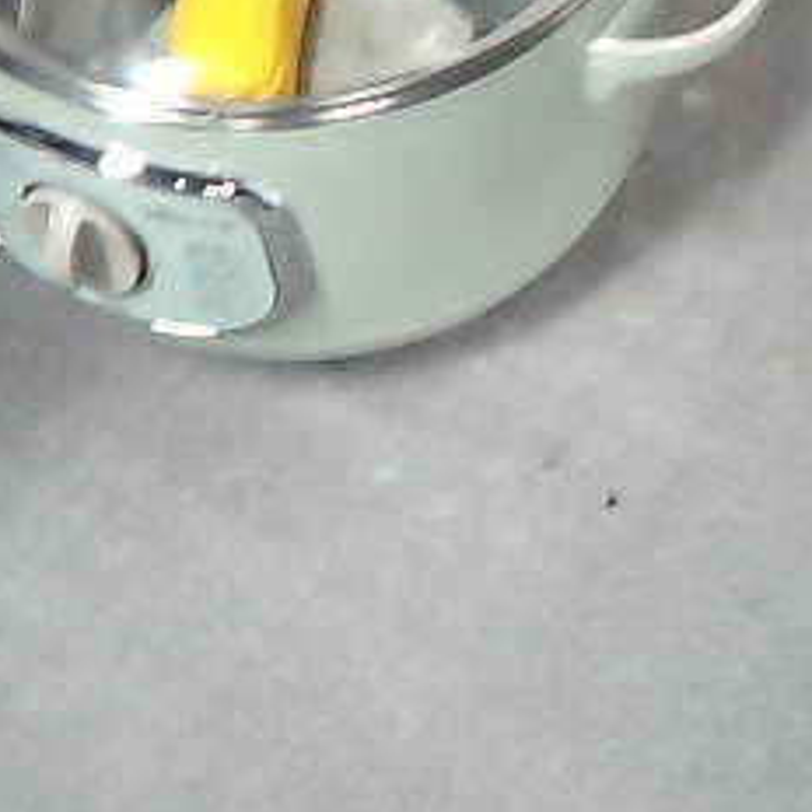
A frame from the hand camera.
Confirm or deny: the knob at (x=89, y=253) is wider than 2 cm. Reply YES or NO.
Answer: YES.
